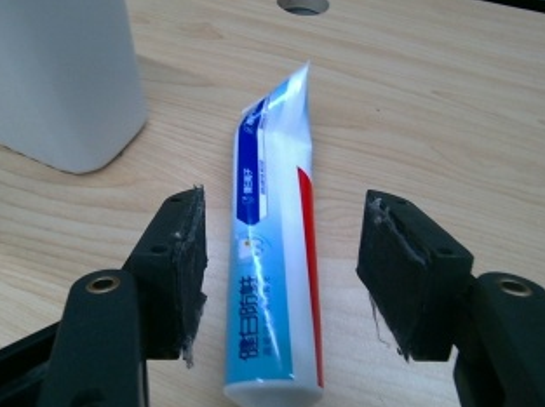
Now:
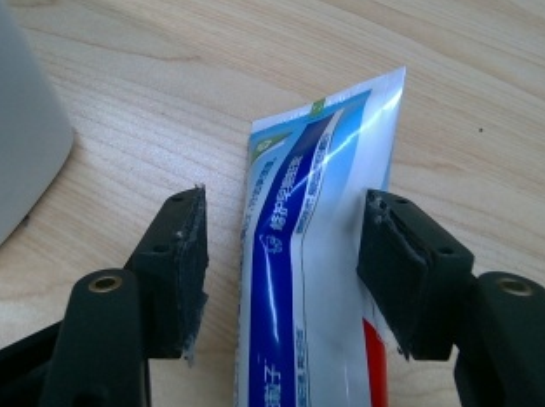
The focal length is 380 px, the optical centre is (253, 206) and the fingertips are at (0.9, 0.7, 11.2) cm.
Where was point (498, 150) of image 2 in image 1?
[389, 118]
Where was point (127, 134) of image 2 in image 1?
[174, 117]
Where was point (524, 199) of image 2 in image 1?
[406, 140]
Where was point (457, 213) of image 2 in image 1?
[364, 147]
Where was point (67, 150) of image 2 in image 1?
[142, 122]
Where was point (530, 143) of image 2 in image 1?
[409, 115]
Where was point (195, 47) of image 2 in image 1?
[210, 80]
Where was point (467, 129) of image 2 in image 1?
[369, 110]
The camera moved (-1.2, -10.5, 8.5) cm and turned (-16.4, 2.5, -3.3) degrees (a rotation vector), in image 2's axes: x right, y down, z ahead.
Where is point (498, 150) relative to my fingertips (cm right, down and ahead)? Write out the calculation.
Match in image 1: (389, 118)
Lens distortion: small
Without the rotation = (389, 118) rotated by (16.4, -2.5, 3.3) degrees = (393, 3)
Shift in y = 3 - 150 = -147 px
Pixels from centre = 3 - 206 = -203 px
Depth = (focal length · move down - pixels from centre · move ahead) / shift = (380 · (-10.5) - (-203) · 8.5) / (-147) = (-3990 - (-1725.5)) / (-147) = -2264.5 / (-147) = 15.4 cm
Right of the camera = (x - centre x) · depth / focal length = (498 - 253) · 15.4 / 380 = 9.9 cm
Down from the camera = (y - centre y) · depth / focal length = (150 - 206) · 15.4 / 380 = -2.3 cm
Offset = (right, down, depth) - fingertips = (9.9, -2.3, 15.4) - (0.9, 0.7, 11.2) = (9.0, -3.0, 4.2) cm
Between the fingers? no
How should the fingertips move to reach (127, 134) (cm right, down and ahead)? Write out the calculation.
Match in image 1: (174, 117)
Lens distortion: small
Without the rotation = (174, 117) rotated by (16.4, -2.5, 3.3) degrees = (155, -17)
Shift in y = -17 - 134 = -151 px
Pixels from centre = -17 - 206 = -223 px
Depth = (focal length · move down - pixels from centre · move ahead) / shift = (380 · (-10.5) - (-223) · 8.5) / (-151) = (-3990 - (-1895.5)) / (-151) = -2094.5 / (-151) = 13.9 cm
Right of the camera = (x - centre x) · depth / focal length = (127 - 253) · 13.9 / 380 = -4.6 cm
Down from the camera = (y - centre y) · depth / focal length = (134 - 206) · 13.9 / 380 = -2.6 cm
Offset = (right, down, depth) - fingertips = (-4.6, -2.6, 13.9) - (0.9, 0.7, 11.2) = (-5.5, -3.3, 2.7) cm
Between the fingers? no
